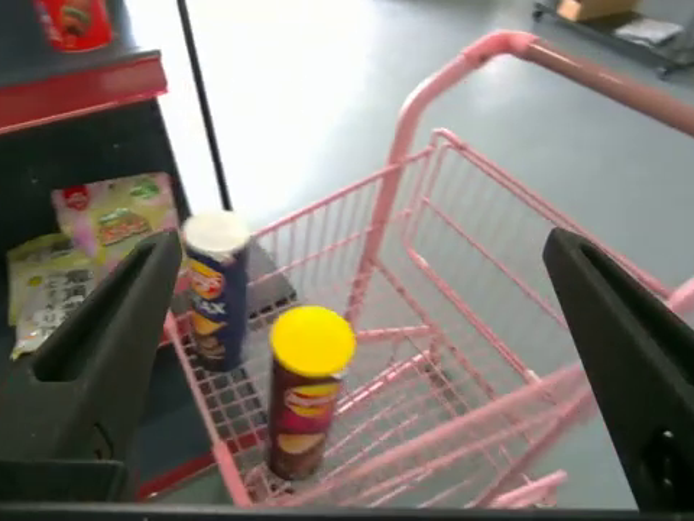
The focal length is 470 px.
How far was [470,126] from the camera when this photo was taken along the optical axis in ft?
7.247

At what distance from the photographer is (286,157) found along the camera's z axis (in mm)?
2067

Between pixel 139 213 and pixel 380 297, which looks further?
pixel 380 297

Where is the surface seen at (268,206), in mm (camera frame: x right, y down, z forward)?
(-311, -209, 1826)

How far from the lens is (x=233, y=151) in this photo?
6.821 ft

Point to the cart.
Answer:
(615, 80)

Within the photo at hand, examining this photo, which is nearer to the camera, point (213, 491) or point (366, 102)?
point (213, 491)

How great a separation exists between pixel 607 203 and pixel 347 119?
1.187 meters

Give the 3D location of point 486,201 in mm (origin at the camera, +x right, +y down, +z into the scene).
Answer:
(516, -217, 1791)

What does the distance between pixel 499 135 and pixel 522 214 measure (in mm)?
590

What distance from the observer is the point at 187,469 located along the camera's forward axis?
1.016 metres

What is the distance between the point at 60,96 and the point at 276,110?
193.2 centimetres

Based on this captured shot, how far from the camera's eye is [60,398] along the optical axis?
7.2 cm

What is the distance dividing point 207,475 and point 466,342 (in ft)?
2.550

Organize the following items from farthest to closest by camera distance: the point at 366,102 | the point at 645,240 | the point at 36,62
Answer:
the point at 366,102 > the point at 645,240 > the point at 36,62

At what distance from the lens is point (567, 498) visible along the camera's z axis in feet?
3.635

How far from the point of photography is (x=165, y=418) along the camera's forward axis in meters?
1.047

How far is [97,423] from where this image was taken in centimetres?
7.8
